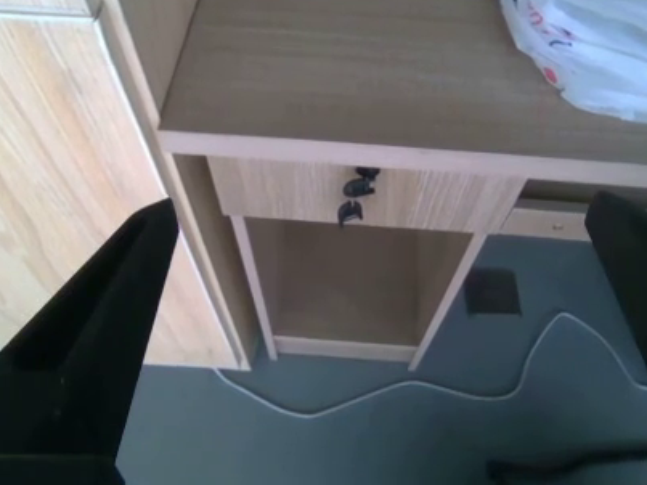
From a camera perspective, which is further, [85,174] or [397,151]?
[85,174]

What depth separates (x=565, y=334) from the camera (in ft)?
3.679

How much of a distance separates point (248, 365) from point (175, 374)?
15.6 cm

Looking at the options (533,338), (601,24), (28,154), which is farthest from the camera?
(533,338)

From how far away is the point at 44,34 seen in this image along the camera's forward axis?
13.90 inches

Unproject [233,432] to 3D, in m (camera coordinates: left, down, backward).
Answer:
(0.162, 0.353, -0.995)

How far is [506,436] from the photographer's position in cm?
101.8

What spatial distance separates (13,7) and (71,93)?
0.072 meters

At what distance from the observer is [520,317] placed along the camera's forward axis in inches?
44.87

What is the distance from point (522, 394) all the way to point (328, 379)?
0.388 meters

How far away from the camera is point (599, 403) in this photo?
41.51 inches

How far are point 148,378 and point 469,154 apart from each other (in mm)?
837

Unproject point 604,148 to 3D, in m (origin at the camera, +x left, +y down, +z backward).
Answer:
(-0.238, -0.079, -0.443)

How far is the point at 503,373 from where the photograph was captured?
1.077 meters

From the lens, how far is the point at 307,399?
3.387 ft

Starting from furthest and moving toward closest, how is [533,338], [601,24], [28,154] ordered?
[533,338], [28,154], [601,24]

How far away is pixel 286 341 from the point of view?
0.973 meters

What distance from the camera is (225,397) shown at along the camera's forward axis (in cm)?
102.8

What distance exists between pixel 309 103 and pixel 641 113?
0.283 m

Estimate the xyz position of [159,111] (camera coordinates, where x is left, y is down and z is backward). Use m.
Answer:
(0.134, -0.108, -0.444)

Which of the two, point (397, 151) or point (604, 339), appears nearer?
point (397, 151)

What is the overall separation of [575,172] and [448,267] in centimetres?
30.0

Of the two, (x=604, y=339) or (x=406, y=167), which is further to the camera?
(x=604, y=339)
